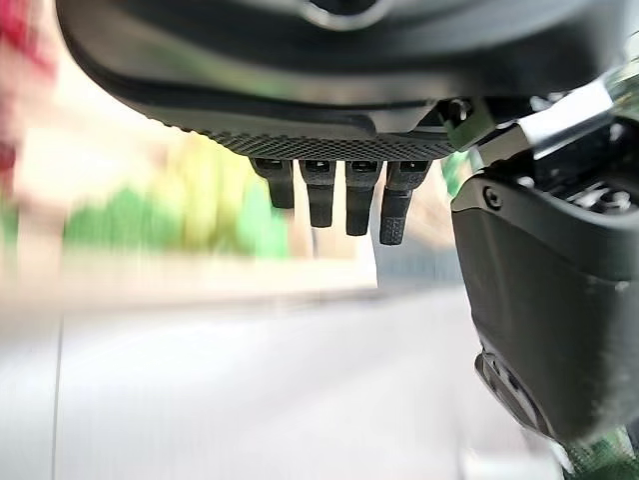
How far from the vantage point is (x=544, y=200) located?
52 millimetres

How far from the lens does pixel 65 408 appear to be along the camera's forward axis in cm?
20.2

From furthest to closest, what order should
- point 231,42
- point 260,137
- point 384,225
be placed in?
point 384,225
point 260,137
point 231,42

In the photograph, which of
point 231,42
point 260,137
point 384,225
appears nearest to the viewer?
point 231,42

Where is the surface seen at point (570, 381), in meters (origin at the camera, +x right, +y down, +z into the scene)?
(0.047, 0.026, 0.062)

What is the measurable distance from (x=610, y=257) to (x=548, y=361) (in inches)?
1.11

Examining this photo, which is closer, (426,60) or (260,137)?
(426,60)

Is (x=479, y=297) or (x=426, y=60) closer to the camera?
(x=426, y=60)

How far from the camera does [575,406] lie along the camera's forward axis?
0.208 feet

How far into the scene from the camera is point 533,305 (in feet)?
0.202

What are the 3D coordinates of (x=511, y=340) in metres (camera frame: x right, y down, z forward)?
(0.041, 0.021, 0.072)

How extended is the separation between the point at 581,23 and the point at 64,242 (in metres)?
0.280

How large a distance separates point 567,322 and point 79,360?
0.912 feet

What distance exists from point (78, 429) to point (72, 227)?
138 millimetres

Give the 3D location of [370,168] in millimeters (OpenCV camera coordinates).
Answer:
(13, -31, 114)

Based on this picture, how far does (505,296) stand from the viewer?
68 millimetres

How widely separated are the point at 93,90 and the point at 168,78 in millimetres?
278

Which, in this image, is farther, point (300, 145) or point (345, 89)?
point (300, 145)

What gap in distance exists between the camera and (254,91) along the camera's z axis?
0.162ft

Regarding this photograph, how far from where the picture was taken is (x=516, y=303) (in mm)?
66

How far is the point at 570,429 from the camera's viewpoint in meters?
0.067

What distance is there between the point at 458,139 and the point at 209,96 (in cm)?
4.7

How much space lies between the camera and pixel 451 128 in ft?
0.200
